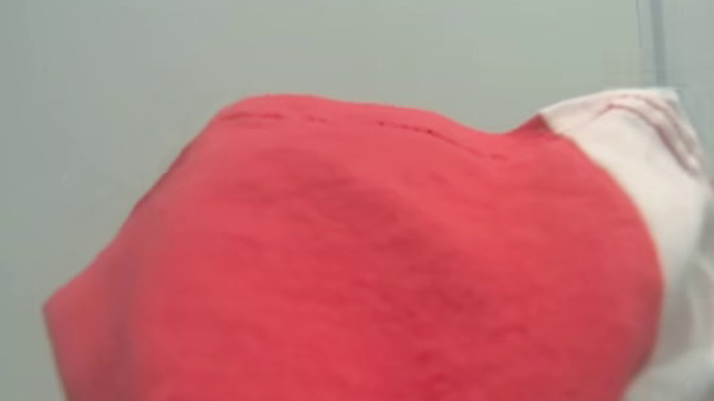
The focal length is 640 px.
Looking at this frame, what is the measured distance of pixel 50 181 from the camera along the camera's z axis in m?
0.549

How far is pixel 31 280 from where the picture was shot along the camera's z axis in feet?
1.772

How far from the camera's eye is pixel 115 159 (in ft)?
1.863

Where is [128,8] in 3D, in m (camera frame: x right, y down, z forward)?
(-0.203, -0.171, 0.579)

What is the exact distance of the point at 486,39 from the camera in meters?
0.707

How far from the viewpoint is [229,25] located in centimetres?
61.0

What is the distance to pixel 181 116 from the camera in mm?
590

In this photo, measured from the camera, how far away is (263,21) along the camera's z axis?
621 millimetres

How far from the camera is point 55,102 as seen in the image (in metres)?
0.554

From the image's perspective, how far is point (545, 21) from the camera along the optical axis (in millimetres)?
737
